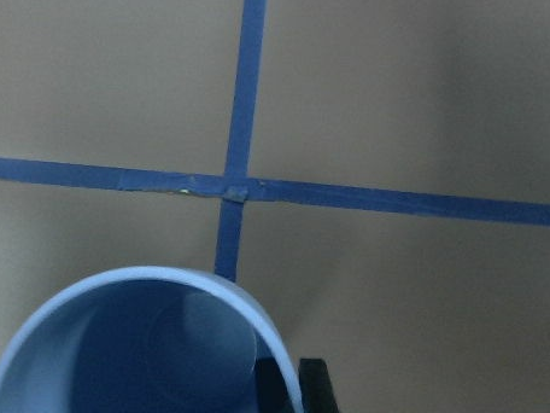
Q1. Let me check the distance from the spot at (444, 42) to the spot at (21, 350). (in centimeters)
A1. ~21.5 cm

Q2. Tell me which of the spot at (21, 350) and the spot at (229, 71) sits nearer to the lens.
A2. the spot at (21, 350)

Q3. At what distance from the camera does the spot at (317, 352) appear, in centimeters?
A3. ~24.9 cm

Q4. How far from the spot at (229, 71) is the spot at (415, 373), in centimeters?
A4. ~15.7 cm

